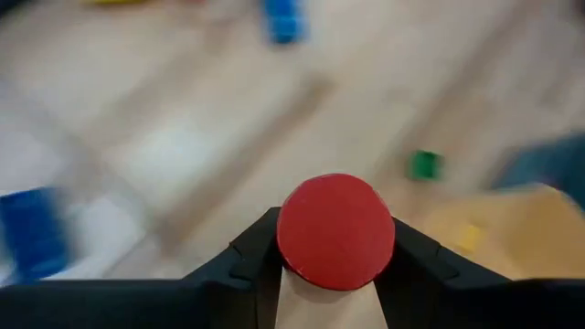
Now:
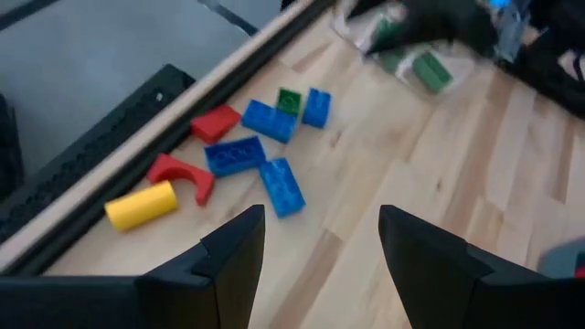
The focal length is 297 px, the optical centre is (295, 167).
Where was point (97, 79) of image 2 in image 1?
out of view
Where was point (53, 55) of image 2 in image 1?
out of view
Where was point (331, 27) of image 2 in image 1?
out of view
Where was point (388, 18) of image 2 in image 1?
out of view
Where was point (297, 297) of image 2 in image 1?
[265, 125]
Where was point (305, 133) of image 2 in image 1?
out of view
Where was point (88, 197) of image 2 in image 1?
out of view
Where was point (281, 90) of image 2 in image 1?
out of view
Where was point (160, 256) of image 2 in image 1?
[119, 45]
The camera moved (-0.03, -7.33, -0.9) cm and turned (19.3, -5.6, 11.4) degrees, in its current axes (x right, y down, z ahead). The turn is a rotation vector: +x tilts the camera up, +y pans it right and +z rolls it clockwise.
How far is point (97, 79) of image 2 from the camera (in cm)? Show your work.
Match in image 1: out of view, so can't triangulate
Depth by eye ≈ 128.8 cm
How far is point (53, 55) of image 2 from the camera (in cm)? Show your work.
Match in image 1: out of view, so can't triangulate
Depth by eye ≈ 128.6 cm
